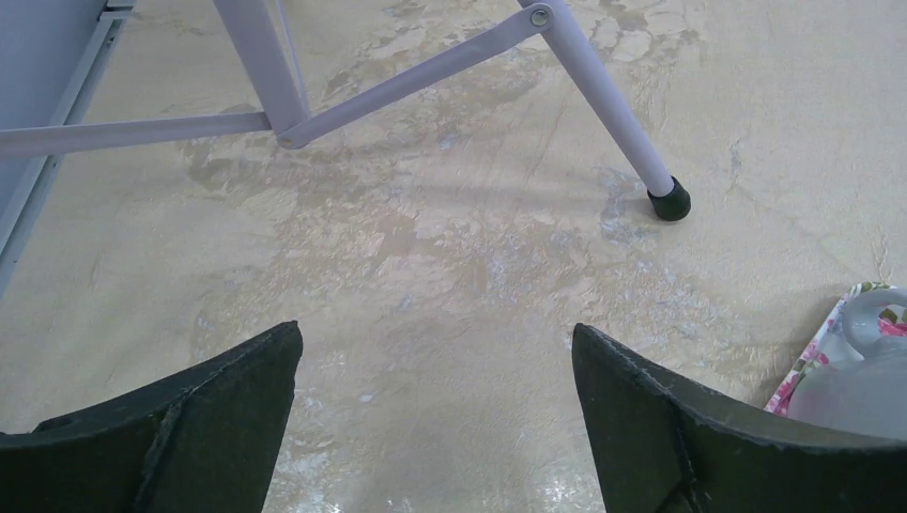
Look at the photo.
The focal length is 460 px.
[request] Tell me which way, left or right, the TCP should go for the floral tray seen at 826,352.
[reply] The floral tray seen at 826,352? right.
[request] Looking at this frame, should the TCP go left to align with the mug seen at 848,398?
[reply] No.
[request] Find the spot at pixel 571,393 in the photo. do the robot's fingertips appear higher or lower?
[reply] The robot's fingertips are higher in the photo.
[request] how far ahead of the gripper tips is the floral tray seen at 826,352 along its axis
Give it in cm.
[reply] 3.8 centimetres ahead.
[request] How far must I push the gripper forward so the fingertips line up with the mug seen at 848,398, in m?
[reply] About 0.015 metres.
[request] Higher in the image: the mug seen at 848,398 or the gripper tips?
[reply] In the image, the gripper tips appear higher than the mug seen at 848,398.
